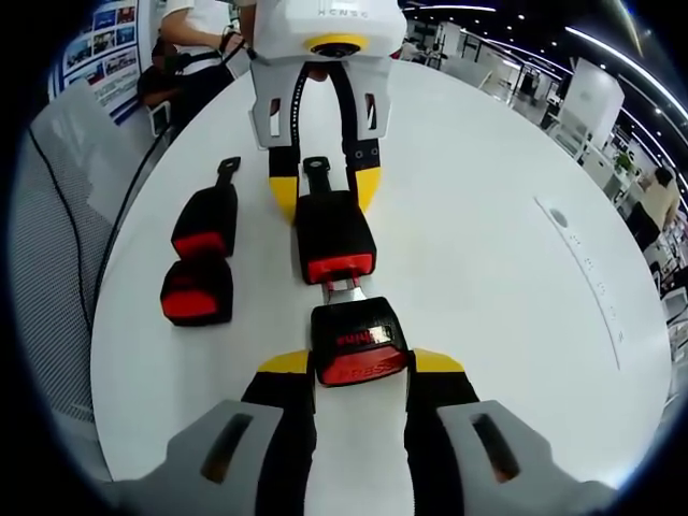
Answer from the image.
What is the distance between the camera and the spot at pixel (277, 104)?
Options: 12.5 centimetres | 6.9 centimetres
12.5 centimetres
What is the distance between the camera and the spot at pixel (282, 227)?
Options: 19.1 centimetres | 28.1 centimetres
19.1 centimetres
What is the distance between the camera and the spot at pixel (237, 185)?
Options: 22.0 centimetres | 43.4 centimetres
22.0 centimetres
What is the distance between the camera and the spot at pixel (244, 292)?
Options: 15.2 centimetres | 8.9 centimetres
15.2 centimetres
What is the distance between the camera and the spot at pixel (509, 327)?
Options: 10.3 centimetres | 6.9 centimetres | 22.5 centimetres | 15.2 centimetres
15.2 centimetres
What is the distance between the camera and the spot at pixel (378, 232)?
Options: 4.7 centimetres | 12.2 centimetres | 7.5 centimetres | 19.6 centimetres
19.6 centimetres
